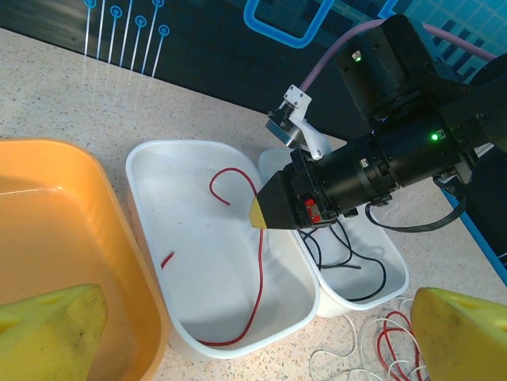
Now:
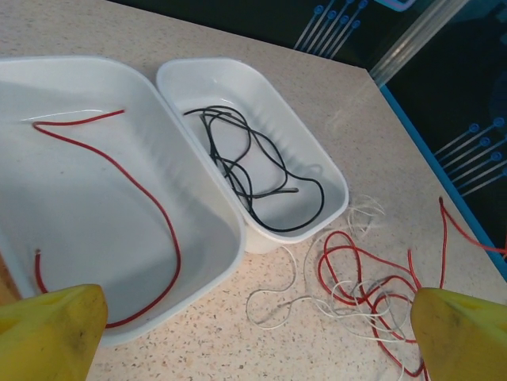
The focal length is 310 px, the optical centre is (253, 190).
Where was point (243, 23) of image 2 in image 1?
[320, 122]
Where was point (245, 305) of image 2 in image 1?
[308, 360]
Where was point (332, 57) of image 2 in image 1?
hidden
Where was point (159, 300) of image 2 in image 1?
[241, 337]
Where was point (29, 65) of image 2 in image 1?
[179, 144]
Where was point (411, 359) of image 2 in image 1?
out of view
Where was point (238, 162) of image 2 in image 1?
[311, 234]
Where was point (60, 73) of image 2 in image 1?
[195, 151]
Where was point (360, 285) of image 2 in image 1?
[417, 370]
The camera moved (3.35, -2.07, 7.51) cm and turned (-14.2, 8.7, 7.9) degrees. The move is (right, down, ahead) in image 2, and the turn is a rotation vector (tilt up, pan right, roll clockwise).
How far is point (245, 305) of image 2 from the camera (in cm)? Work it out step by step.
Match in image 1: (308, 360)
Lens distortion: small
With the camera's turn undone = (308, 360) rotated by (14.2, -8.7, -7.9) degrees = (273, 264)
Shift in y = 264 - 305 = -41 px
Pixels from centre = 264 - 190 = 74 px
Depth = (focal length × move down - pixels from centre × move ahead) / shift = (310 × (-2.07) - 74 × 7.51) / (-41) = (-641.7 - 555.74) / (-41) = -1197.44 / (-41) = 29.2 cm
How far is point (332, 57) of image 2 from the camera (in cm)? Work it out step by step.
Match in image 1: hidden, so can't triangulate
Depth ≈ 71.1 cm
